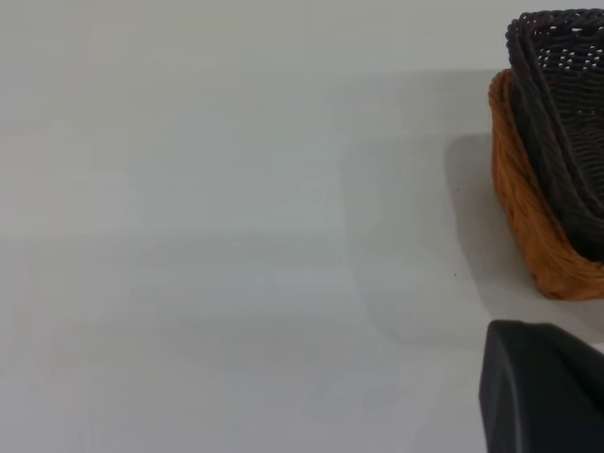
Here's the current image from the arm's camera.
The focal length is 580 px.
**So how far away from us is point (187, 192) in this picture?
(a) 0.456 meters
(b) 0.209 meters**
(a) 0.456 meters

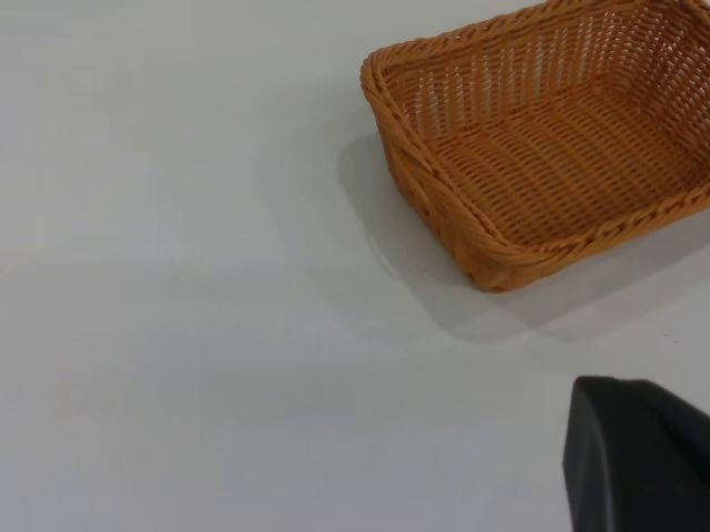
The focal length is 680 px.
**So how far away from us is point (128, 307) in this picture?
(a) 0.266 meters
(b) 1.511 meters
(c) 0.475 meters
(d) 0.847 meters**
(c) 0.475 meters

